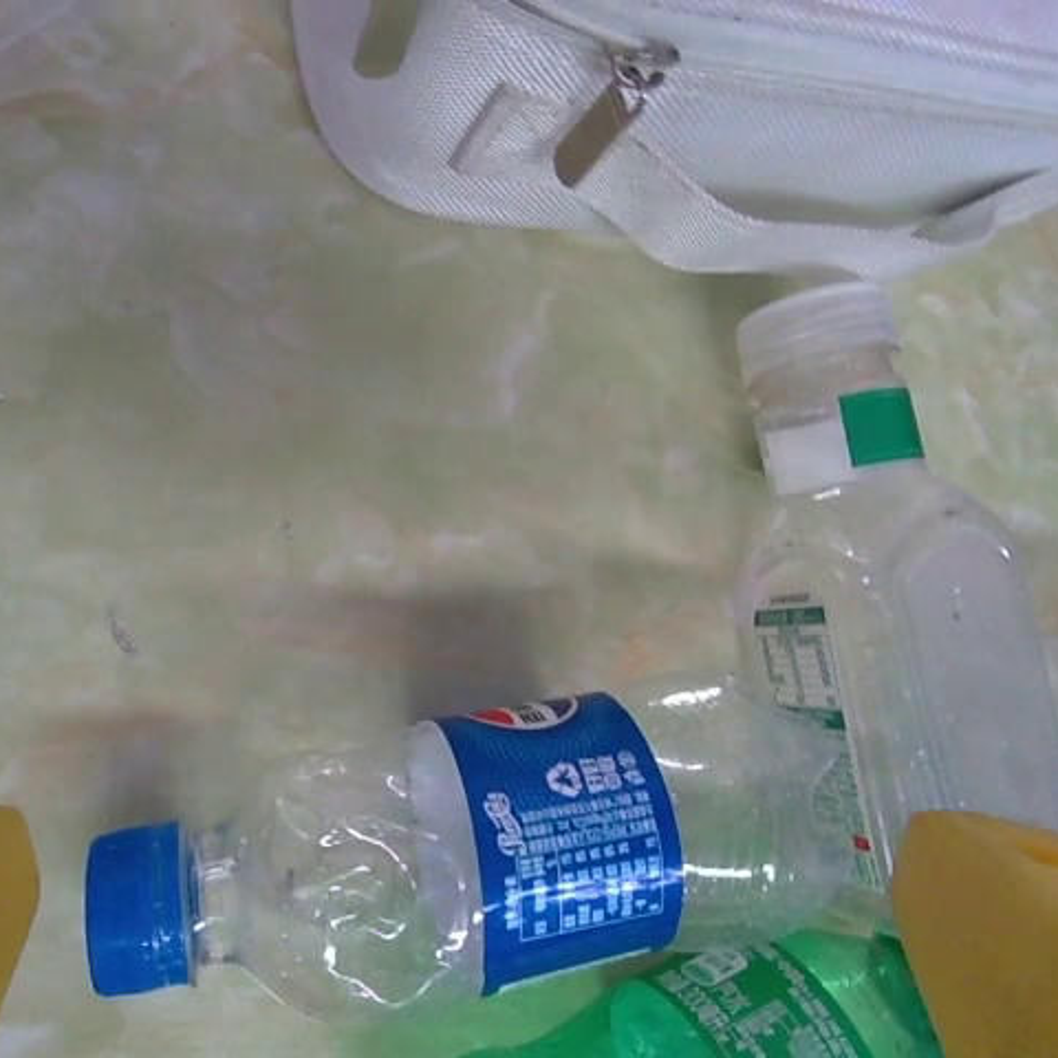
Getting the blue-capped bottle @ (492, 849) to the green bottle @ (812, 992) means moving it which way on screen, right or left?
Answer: Right
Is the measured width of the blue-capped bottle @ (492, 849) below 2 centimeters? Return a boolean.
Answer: False
